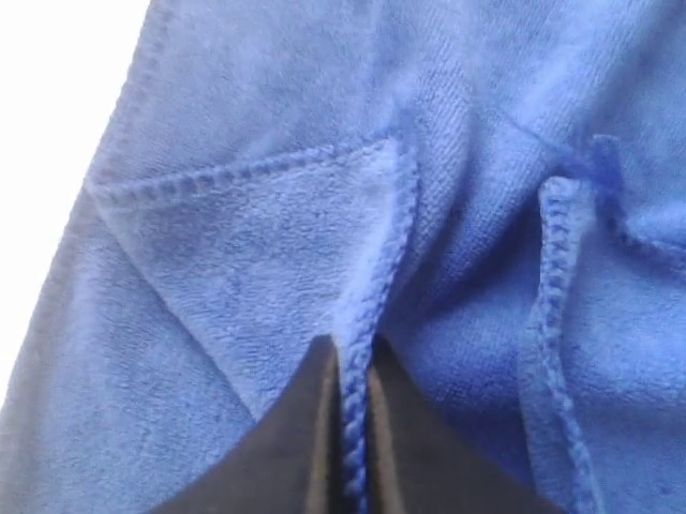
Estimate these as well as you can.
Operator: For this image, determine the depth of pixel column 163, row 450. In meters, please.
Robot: The depth is 0.131 m.
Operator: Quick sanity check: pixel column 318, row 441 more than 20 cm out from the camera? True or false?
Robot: false
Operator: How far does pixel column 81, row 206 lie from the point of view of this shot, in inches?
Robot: 5.3 in, roughly.
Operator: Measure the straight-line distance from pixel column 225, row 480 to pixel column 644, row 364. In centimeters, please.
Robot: Around 9.8 cm, point to point.
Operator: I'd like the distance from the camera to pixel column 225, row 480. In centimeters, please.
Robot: I'd say 6.6 cm.
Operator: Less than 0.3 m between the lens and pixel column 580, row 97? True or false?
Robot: true
